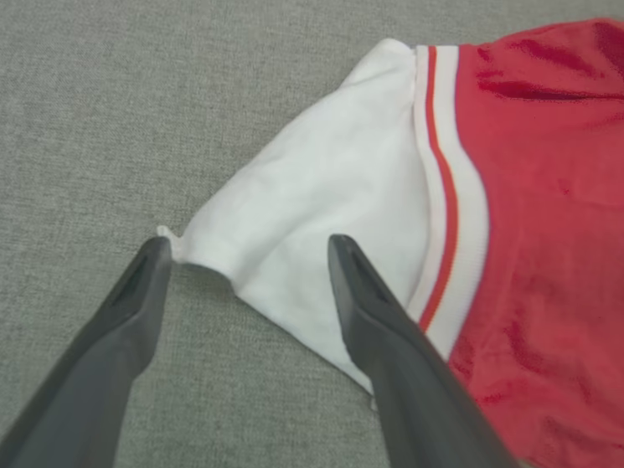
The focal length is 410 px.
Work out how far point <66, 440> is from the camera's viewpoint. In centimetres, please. 5.6 cm
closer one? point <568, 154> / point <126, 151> point <126, 151>
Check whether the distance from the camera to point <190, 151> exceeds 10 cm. yes
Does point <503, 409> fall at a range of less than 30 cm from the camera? yes
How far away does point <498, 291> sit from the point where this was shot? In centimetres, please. 14.8 cm
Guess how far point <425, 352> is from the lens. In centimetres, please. 7.8 cm
